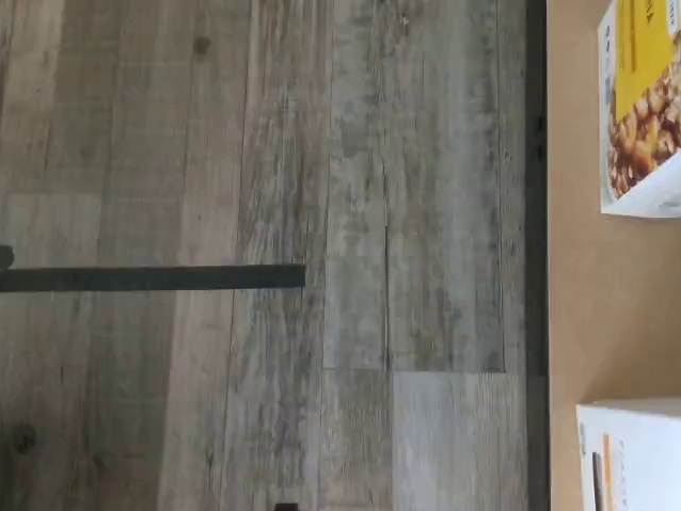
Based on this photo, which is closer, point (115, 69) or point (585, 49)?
point (585, 49)

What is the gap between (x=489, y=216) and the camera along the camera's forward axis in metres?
0.50

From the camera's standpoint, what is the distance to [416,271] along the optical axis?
1.615 feet

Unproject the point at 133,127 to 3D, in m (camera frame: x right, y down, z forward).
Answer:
(-0.171, -0.106, 0.539)

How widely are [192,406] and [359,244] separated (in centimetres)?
17.7

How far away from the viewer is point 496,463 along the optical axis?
1.509 ft

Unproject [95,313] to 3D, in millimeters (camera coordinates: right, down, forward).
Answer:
(-192, 45, 511)

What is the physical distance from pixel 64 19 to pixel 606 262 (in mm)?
484

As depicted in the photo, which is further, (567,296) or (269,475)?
(269,475)

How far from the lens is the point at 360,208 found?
0.51 metres

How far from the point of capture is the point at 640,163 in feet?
1.12

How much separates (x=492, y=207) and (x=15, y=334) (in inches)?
15.23

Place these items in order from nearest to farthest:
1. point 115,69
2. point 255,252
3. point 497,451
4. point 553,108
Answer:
1. point 553,108
2. point 497,451
3. point 255,252
4. point 115,69

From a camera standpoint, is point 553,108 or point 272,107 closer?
point 553,108

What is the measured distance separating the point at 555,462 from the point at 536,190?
205 mm

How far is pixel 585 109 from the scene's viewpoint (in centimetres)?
42.8

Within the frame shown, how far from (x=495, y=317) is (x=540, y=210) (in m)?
0.09

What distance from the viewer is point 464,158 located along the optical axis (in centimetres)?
50.7

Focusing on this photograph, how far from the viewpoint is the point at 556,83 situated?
0.43 metres

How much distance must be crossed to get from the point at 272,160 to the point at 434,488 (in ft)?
0.92

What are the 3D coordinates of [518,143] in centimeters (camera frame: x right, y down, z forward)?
(13.9, -8.8, 50.5)

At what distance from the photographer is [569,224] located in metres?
0.41

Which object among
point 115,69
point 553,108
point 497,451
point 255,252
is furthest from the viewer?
point 115,69
